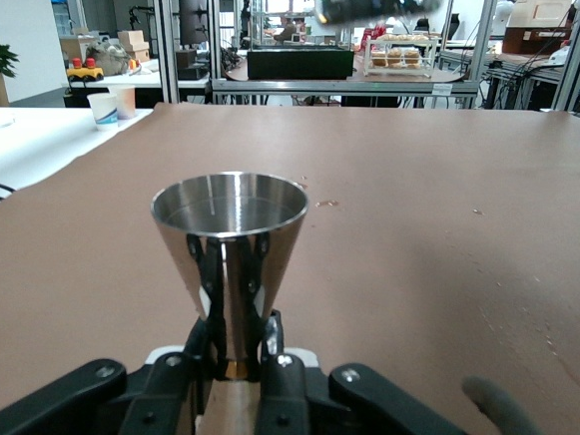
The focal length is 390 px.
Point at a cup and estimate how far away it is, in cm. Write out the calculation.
Pixel: (102, 101)
Opposite edges: (101, 92), (104, 129)
Size in pixels = sqrt((104 - 101)^2 + (129 - 92)^2) = 37 px
Real size ≈ 9.1 cm
Distance from the camera = focal length * real size / size in pixels = 390 * 9.1 / 37 = 95.9 cm
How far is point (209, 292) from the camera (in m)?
0.11
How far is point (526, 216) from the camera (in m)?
0.51
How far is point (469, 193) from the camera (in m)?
0.58
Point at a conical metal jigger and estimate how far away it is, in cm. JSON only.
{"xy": [228, 224], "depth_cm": 13.3}
